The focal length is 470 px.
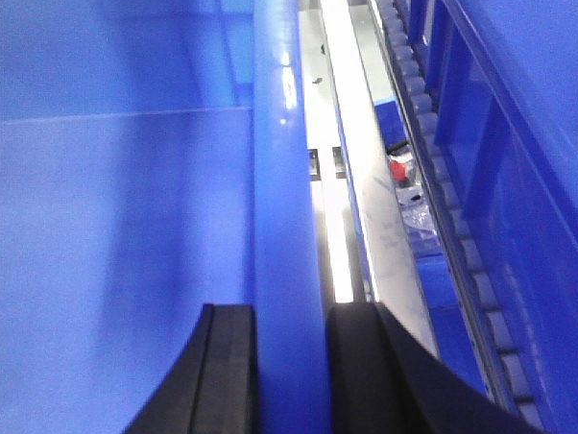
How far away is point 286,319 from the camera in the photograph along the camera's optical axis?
113 mm

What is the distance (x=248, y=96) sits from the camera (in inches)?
13.35

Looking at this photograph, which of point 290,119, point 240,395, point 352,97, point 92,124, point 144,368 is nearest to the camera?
point 240,395

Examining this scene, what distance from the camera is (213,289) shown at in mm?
283

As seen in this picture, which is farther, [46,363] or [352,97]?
[352,97]

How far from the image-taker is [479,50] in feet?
0.998

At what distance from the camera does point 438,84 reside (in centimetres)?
49.1

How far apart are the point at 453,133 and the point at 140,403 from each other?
343mm

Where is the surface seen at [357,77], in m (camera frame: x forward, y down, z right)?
(0.542, -0.161, 0.079)

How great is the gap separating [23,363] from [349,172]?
283 mm

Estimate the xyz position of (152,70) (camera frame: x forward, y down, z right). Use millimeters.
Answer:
(303, -94, -88)

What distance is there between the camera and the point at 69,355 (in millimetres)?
268

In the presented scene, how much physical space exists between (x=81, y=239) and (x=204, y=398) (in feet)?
0.825

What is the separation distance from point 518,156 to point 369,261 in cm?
13.2

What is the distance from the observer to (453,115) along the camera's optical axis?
424 millimetres

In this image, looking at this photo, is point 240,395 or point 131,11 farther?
point 131,11

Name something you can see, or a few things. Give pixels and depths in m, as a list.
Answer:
- blue container (529,181): 0.282 m
- bin (108,230): 0.303 m
- bright steel rail (351,133): 0.459 m

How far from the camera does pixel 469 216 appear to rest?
410mm
